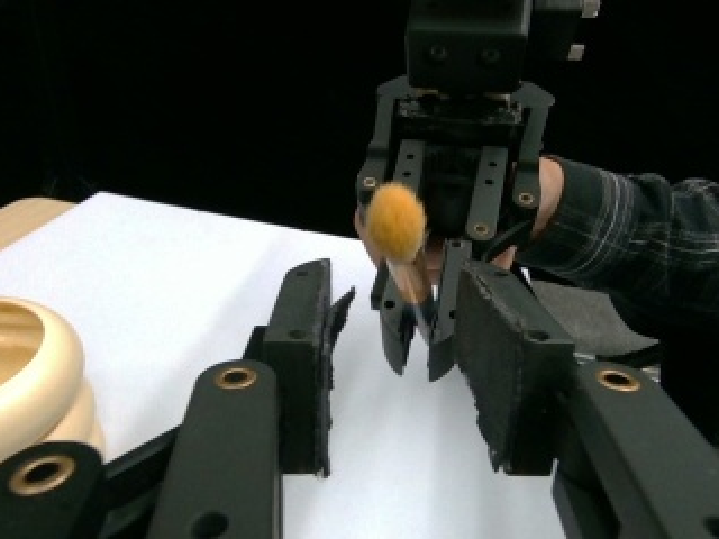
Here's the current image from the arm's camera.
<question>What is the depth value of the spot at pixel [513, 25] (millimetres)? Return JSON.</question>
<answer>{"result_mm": 174}</answer>
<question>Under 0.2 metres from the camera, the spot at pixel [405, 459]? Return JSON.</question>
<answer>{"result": false}</answer>
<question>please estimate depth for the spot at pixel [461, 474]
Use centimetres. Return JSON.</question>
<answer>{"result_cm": 30.4}</answer>
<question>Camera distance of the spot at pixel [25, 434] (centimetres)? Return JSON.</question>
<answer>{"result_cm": 20.0}</answer>
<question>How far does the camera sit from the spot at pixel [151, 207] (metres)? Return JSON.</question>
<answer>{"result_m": 0.555}</answer>
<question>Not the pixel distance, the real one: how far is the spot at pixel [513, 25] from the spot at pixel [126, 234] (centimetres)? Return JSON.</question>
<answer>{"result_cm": 44.3}</answer>
